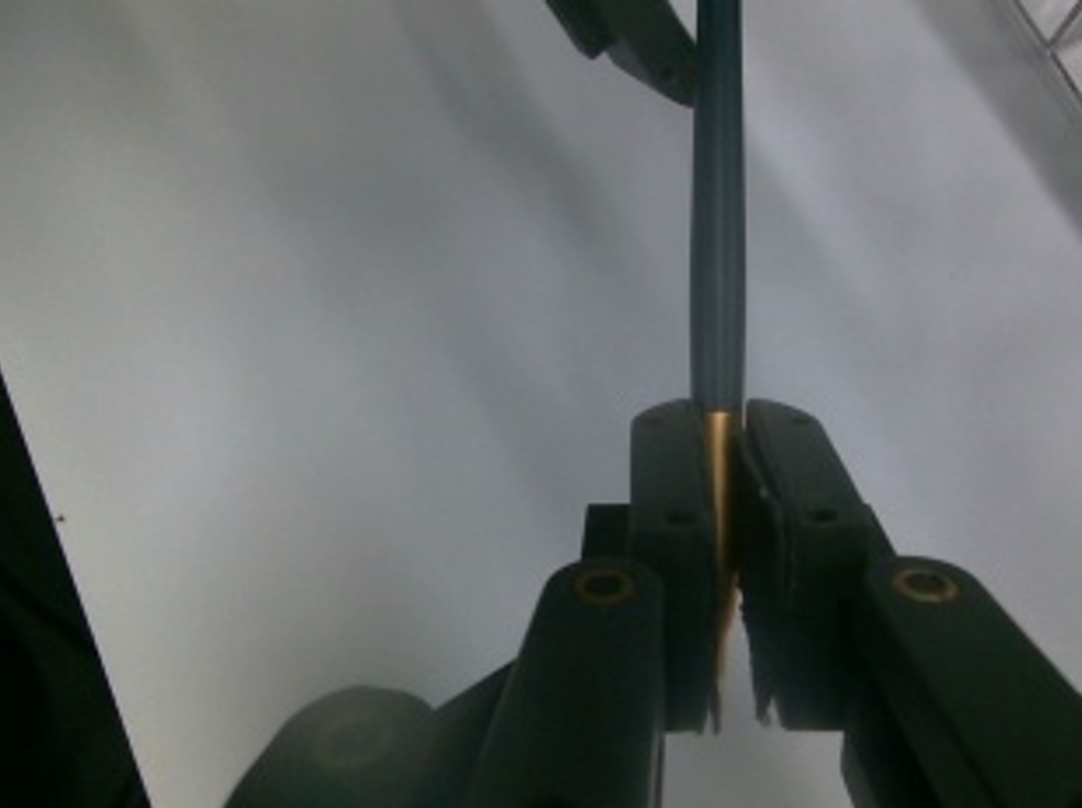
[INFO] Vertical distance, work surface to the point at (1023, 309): 0.000 m
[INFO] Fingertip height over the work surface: 0.085 m
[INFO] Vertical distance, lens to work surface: 0.197 m
